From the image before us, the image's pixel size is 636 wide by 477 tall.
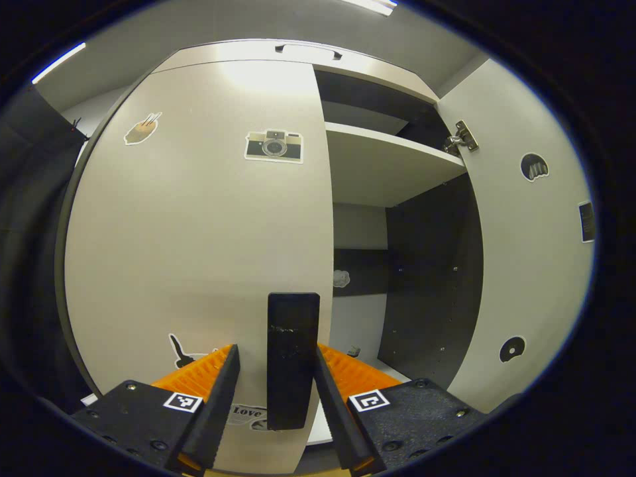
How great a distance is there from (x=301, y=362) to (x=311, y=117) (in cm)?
24.9

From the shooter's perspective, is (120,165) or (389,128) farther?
(389,128)

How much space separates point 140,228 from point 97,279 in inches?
2.92

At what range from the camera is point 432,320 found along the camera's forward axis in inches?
13.27

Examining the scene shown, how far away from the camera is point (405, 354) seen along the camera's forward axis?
1.269 ft

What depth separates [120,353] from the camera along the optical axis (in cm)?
10.1

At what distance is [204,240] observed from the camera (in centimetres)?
14.3

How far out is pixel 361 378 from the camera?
0.08m

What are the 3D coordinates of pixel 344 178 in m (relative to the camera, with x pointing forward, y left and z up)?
(0.363, -0.051, 0.120)

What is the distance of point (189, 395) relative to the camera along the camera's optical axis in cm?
5.7

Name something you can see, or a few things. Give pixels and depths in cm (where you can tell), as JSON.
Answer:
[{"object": "shelf", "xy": [383, 165], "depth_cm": 30.8}, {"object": "handle", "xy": [310, 48]}]

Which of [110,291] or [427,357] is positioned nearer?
[110,291]

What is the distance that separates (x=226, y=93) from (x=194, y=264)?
0.22 meters

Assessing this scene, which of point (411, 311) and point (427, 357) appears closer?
point (427, 357)

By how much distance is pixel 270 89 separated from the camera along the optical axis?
0.616ft

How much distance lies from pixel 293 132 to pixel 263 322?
0.19 m

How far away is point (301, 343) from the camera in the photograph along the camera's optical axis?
0.12 m

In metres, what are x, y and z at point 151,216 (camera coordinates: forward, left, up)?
(0.133, 0.134, 0.022)
